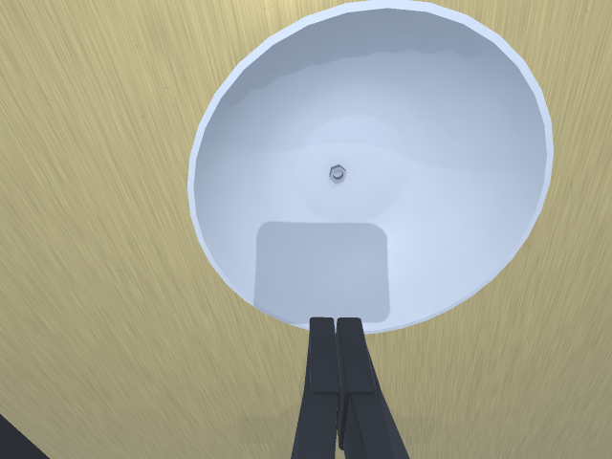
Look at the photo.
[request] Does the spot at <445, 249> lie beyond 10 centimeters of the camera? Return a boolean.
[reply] True
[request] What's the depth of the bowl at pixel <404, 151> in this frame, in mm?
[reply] 207 millimeters from the camera.
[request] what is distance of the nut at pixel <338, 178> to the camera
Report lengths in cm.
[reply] I'd estimate 21.2 centimeters.
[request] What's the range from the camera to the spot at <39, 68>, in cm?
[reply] Around 18.3 centimeters.
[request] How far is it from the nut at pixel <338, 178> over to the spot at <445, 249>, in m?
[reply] ~0.084 meters
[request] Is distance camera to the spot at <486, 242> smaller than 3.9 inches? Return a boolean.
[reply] False
